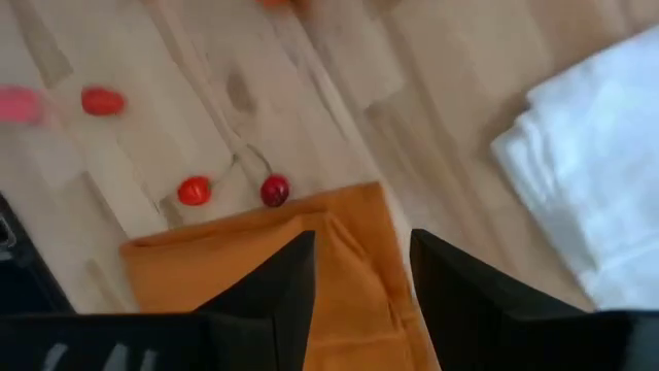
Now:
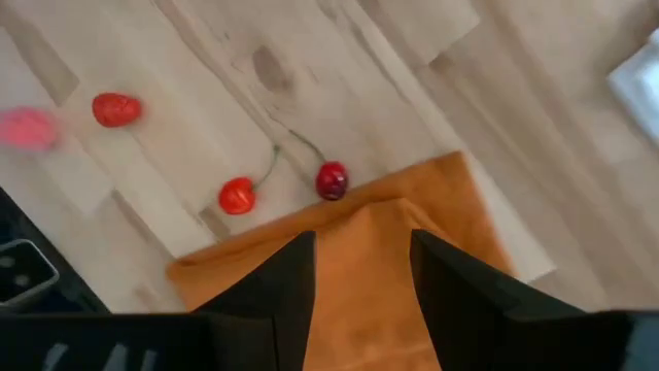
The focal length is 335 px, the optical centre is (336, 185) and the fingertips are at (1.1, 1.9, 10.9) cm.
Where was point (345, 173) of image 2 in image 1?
[287, 186]
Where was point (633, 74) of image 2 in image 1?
[504, 145]
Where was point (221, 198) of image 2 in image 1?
[180, 191]
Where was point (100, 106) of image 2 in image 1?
[88, 96]
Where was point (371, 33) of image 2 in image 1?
[323, 79]
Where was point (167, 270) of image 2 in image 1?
[120, 249]
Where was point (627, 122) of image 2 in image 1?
[502, 179]
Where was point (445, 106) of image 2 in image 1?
[372, 145]
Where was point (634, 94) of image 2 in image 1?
[505, 161]
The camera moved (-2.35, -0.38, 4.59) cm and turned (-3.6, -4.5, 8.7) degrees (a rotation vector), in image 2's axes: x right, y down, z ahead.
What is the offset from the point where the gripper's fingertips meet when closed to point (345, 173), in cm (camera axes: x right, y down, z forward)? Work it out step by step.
Match in image 1: (287, 186)
Lens distortion: small
Without the rotation = (287, 186) rotated by (3.6, 4.5, -8.7) degrees = (313, 170)
Shift in x = 313 - 345 = -32 px
Pixels from centre = 313 - 336 = -23 px
Depth = (focal length * move right - pixels from centre * move ahead) / shift = (335 * (-2.35) - (-23) * 4.59) / (-32) = (-787.25 - (-105.57)) / (-32) = -681.68 / (-32) = 21.3 cm
Right of the camera = (x - centre x) * depth / focal length = (345 - 336) * 21.3 / 335 = 0.6 cm
Down from the camera = (y - centre y) * depth / focal length = (173 - 185) * 21.3 / 335 = -0.8 cm
From the fingertips = (right, down, depth) - fingertips = (0.6, -0.8, 21.3) - (1.1, 1.9, 10.9) = (-0.5, -2.7, 10.4) cm
Between the fingers? no
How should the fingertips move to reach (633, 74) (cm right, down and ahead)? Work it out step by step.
Match in image 1: (504, 145)
Lens distortion: small
Without the rotation = (504, 145) rotated by (3.6, 4.5, -8.7) degrees = (530, 93)
Shift in x = 530 - 633 = -103 px
Pixels from centre = 530 - 336 = 194 px
Depth = (focal length * move right - pixels from centre * move ahead) / shift = (335 * (-2.35) - 194 * 4.59) / (-103) = (-787.25 - 890.46) / (-103) = -1677.71 / (-103) = 16.3 cm
Right of the camera ~ 14.7 cm
Down from the camera ~ -5.5 cm
From the fingertips = (right, down, depth) - fingertips = (14.7, -5.5, 16.3) - (1.1, 1.9, 10.9) = (13.6, -7.4, 5.4) cm
Between the fingers? no
